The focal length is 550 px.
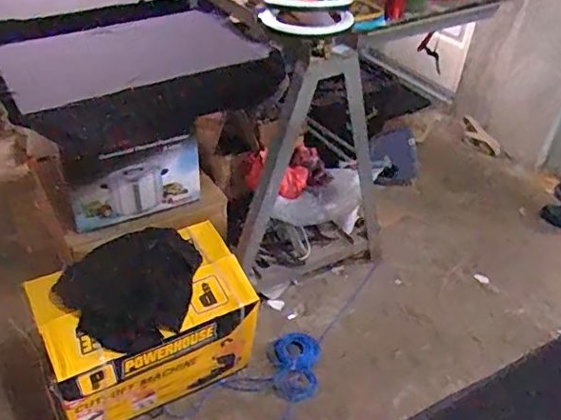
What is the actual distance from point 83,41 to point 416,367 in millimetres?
1543

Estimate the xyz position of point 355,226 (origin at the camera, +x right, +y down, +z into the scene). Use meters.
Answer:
(0.312, 0.068, 2.313)

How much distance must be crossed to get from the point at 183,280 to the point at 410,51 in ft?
5.647

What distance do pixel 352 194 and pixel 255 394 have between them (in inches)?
32.75

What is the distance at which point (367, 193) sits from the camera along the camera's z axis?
2444 mm

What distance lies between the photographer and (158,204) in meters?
1.821

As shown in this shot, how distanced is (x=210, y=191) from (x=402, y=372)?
0.888 metres

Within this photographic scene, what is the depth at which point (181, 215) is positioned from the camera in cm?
189.5

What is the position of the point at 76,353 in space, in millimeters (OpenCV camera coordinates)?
(-486, 343, 1268)

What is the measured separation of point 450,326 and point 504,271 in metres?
0.482

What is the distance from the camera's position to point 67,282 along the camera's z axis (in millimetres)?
1398

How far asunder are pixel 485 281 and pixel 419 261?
0.261 m

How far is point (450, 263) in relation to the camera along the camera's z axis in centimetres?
231.3

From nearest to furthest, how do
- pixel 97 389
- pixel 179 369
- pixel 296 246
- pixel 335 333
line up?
pixel 97 389 → pixel 179 369 → pixel 335 333 → pixel 296 246

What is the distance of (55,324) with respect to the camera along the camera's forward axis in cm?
131.3

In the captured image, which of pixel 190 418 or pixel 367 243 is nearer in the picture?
pixel 190 418

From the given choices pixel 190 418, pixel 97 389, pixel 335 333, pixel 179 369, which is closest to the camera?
pixel 97 389

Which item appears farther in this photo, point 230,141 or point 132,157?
point 230,141

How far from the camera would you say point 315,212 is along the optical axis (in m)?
2.073

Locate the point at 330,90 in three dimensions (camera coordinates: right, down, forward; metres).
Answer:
(0.162, -0.398, 1.832)

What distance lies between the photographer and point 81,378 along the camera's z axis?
4.098ft

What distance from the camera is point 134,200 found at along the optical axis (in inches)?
69.51

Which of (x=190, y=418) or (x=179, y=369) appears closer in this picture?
(x=179, y=369)
